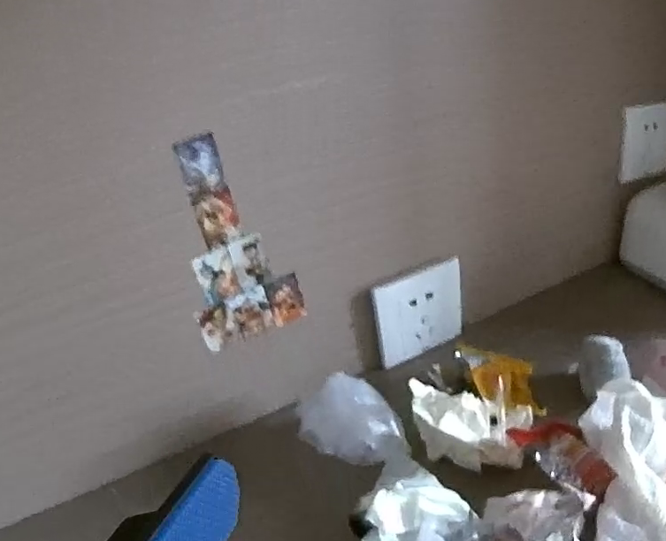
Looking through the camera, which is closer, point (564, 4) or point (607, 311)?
point (564, 4)

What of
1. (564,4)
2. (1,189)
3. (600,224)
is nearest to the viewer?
(1,189)

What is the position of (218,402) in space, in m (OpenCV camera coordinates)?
(-0.098, 0.107, 0.439)

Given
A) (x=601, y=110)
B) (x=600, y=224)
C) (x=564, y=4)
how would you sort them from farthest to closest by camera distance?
(x=600, y=224) > (x=601, y=110) > (x=564, y=4)

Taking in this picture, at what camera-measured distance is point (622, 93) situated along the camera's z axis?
468mm

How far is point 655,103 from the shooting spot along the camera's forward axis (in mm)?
491

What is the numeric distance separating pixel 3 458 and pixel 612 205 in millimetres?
637

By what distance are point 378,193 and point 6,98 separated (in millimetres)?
280

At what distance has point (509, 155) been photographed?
44.8 centimetres

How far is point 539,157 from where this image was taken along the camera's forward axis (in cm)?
46.3

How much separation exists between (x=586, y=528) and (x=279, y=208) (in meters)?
0.301

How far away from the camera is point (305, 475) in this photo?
397 millimetres

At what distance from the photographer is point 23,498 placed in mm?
391

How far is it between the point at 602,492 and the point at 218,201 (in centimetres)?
31.9

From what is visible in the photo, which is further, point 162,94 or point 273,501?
point 273,501

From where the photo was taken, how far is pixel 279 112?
36.0cm

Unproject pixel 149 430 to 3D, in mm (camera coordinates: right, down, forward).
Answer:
(-156, 127, 422)

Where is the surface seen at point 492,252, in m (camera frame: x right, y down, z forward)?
(0.146, -0.018, 0.490)

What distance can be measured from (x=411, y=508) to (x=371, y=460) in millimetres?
96

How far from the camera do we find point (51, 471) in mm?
395

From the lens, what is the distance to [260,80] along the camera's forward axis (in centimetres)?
34.6

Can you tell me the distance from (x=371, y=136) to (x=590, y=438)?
27.9cm
